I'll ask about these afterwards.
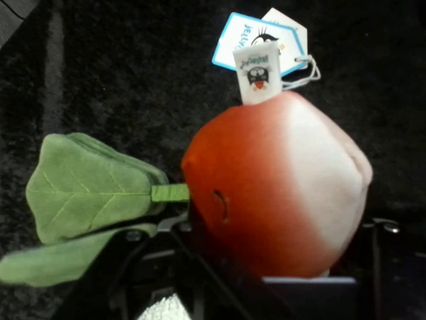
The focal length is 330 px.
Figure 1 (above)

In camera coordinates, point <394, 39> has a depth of 17 cm.
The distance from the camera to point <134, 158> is 19 cm.
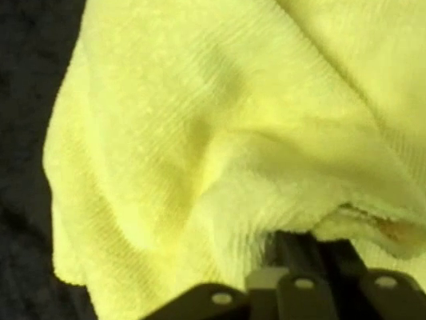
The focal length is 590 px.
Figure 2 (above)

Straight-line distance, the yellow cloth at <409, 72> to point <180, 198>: 8 cm.
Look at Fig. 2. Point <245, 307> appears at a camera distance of 12 cm.
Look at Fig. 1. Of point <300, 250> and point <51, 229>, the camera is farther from point <51, 229>.
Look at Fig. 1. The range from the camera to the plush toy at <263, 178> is 12 cm.
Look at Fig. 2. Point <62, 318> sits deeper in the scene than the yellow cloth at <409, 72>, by 9 cm.
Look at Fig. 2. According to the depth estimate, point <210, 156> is 18 cm from the camera.
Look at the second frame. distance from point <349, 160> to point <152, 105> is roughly 6 cm
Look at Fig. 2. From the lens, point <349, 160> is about 17 cm away.
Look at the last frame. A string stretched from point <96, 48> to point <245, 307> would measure 10 cm.
